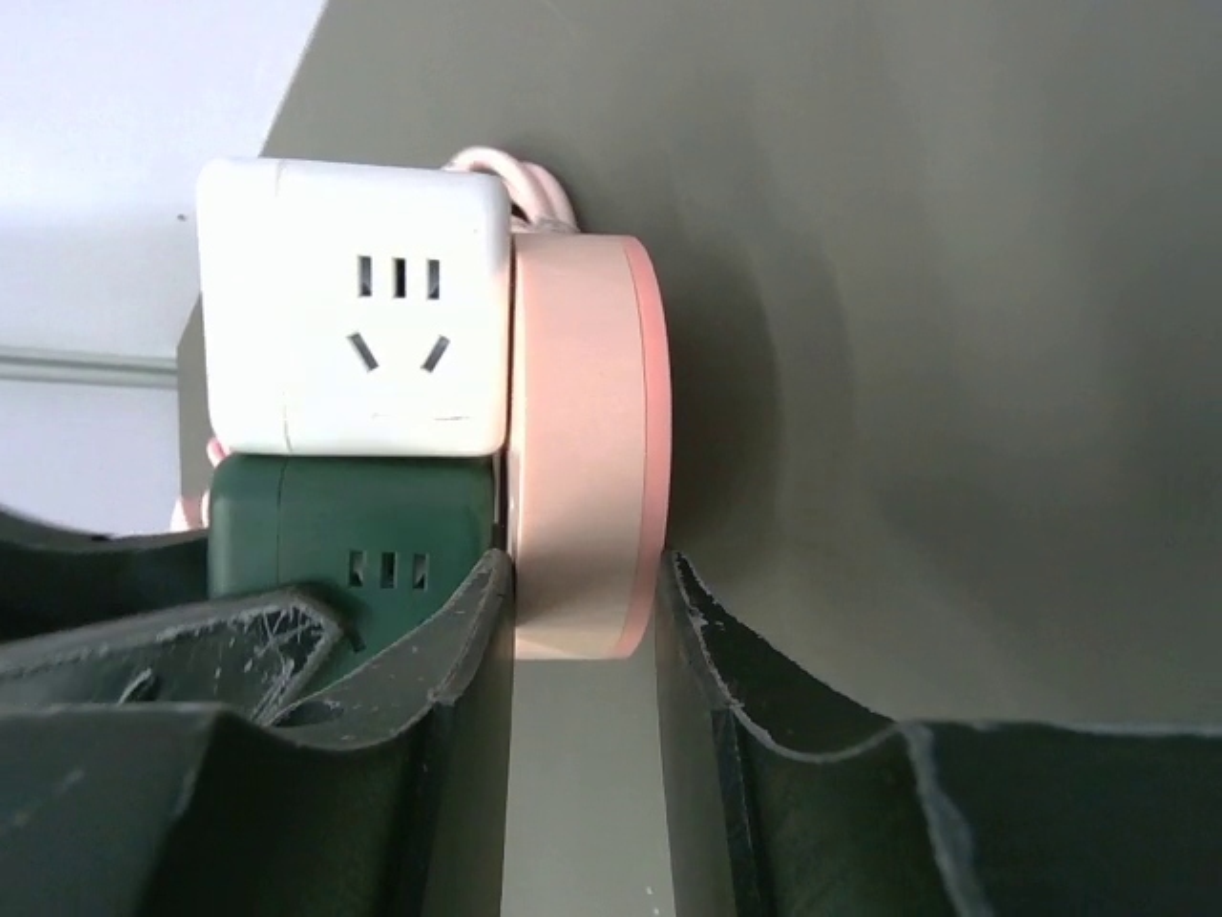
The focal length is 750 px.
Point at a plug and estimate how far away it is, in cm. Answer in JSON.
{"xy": [354, 281], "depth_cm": 14.2}
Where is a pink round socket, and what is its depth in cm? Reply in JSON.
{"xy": [587, 463], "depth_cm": 14.0}
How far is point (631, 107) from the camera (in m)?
0.22
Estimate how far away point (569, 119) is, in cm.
24.4
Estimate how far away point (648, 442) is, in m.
0.14
